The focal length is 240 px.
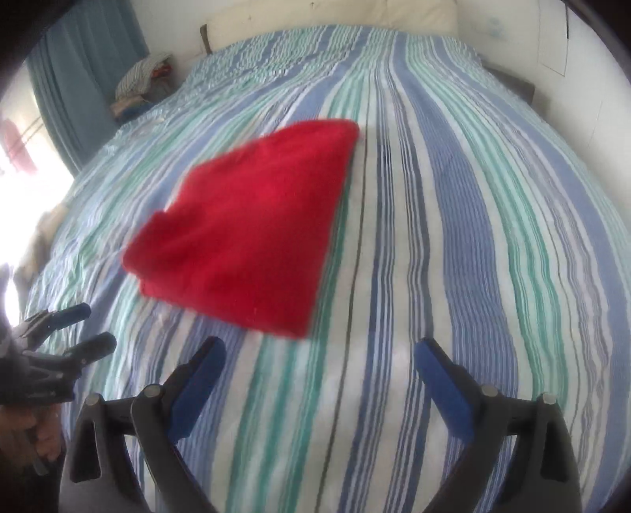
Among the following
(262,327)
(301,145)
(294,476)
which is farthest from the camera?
(301,145)

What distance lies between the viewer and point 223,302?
6.27 inches

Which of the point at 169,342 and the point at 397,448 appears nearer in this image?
the point at 397,448

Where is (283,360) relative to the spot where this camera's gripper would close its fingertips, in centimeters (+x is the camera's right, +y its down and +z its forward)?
(-2.4, 2.3, 2.2)

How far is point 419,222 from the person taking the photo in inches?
7.67

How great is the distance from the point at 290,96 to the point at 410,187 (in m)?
0.377

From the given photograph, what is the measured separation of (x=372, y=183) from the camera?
22.6cm

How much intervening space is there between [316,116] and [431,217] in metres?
0.251

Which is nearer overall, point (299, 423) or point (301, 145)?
point (299, 423)

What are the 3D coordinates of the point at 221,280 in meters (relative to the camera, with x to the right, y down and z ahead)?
(-0.068, 0.007, 0.160)

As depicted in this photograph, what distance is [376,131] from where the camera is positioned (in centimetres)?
27.0

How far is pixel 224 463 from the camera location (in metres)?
0.115

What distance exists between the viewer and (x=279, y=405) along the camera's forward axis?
0.136 metres

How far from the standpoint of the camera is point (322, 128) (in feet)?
0.834

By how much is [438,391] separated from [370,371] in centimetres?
6.1

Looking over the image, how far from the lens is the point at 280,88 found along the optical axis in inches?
19.55

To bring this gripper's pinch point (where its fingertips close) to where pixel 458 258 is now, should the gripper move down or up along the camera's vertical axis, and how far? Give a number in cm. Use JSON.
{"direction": "up", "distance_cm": 4.6}

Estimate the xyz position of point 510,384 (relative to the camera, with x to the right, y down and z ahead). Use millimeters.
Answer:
(130, 78, 112)

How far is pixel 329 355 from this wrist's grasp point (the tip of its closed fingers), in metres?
0.028

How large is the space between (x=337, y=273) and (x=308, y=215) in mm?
51

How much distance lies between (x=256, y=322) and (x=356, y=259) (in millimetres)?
87

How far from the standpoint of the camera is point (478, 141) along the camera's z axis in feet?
0.791

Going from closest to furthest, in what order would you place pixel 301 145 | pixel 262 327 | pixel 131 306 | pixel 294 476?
pixel 294 476
pixel 262 327
pixel 131 306
pixel 301 145

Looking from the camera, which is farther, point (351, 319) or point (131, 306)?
point (131, 306)

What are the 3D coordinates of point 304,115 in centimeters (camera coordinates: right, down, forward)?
(-2.3, -25.1, 33.4)

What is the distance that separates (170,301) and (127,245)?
163 mm

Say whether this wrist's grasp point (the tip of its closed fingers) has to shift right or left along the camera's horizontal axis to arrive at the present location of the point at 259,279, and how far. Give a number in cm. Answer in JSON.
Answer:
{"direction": "left", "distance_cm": 4.1}
